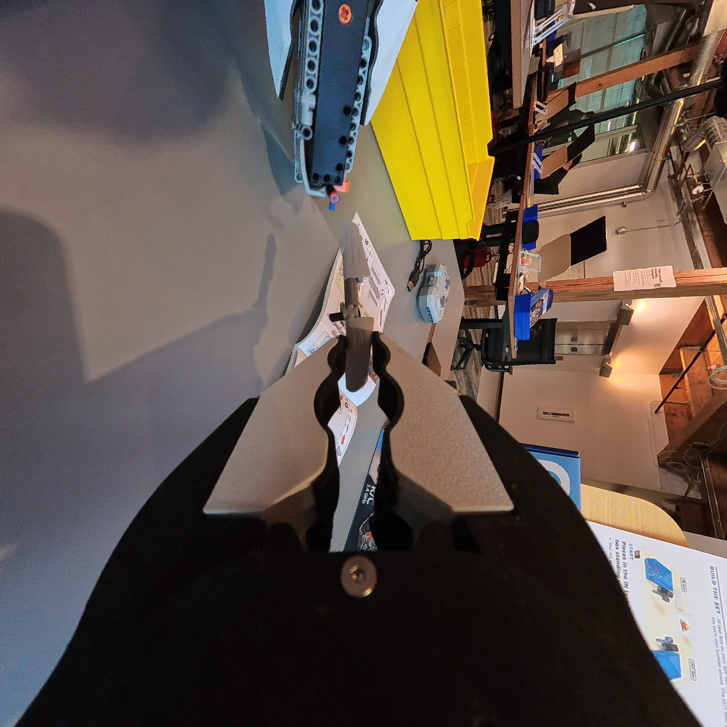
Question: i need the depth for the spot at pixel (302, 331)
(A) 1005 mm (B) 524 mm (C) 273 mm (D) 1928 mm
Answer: C

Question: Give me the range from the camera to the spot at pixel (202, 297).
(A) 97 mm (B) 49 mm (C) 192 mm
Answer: C

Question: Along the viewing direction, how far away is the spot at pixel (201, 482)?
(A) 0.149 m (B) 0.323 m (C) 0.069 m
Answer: C

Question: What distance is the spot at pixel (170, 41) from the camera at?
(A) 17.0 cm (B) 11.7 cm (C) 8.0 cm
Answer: A

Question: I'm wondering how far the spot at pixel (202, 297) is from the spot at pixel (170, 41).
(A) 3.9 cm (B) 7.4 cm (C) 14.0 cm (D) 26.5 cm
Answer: C

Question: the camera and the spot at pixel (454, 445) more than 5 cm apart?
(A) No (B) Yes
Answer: B

